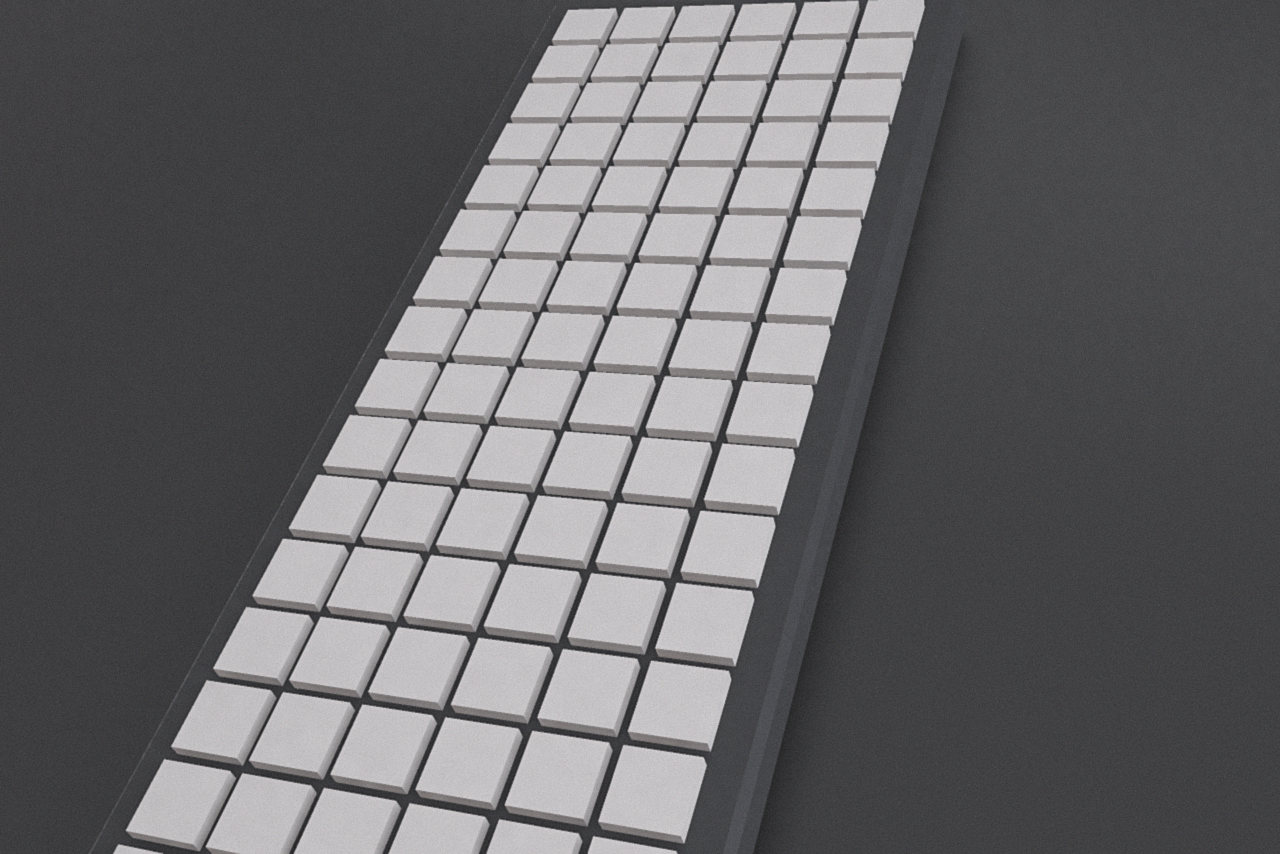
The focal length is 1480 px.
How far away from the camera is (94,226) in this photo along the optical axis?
1.549ft

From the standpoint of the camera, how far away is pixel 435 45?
0.500 meters

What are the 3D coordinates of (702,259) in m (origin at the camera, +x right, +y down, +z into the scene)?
(0.016, -0.042, 0.375)

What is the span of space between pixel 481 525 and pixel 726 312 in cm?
8.0

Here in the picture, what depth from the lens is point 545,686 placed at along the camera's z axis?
0.978 feet

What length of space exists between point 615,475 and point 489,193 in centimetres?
11.6

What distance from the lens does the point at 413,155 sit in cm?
45.9

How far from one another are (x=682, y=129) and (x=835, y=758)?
19.2cm

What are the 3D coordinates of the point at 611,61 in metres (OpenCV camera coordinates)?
(-0.008, -0.108, 0.439)

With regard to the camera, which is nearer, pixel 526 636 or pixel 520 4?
pixel 526 636

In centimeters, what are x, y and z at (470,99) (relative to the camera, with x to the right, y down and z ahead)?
(-5.4, -10.5, 47.3)

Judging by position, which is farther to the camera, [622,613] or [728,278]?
[728,278]

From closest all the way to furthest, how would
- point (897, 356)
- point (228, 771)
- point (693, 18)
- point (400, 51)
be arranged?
point (228, 771) → point (897, 356) → point (693, 18) → point (400, 51)

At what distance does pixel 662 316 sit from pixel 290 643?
0.118m

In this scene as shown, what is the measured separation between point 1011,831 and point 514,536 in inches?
4.76

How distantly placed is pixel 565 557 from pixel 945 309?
117 millimetres

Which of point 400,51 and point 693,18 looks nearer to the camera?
point 693,18

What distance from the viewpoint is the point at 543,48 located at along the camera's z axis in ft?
1.502

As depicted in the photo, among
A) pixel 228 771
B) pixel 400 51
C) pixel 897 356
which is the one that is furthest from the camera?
pixel 400 51

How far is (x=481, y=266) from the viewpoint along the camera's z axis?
38.8 centimetres

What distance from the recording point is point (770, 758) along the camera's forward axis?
28.4cm

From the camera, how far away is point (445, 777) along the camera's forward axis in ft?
0.936

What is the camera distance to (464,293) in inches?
15.04
